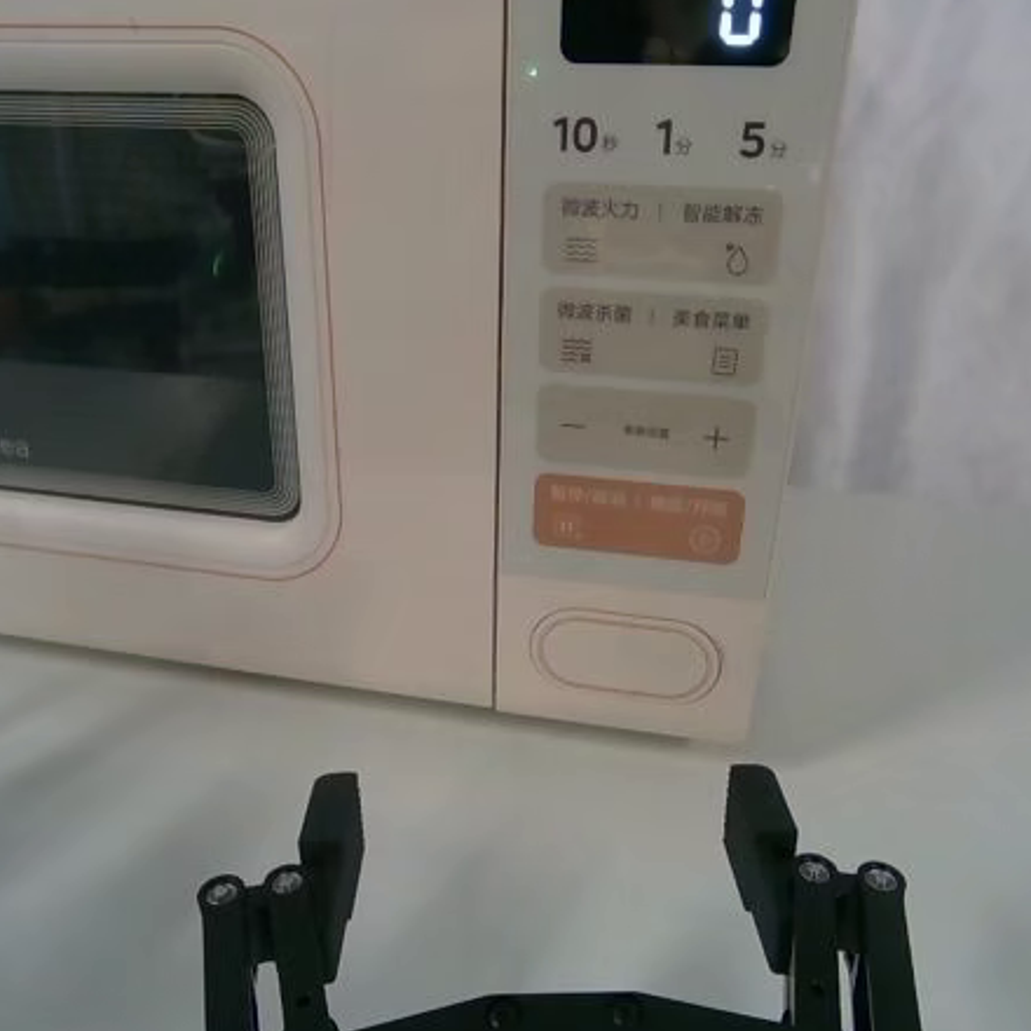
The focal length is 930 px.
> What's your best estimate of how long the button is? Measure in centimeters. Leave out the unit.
5.7
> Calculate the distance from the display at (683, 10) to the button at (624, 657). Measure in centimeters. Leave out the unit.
17.3
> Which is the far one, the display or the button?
button
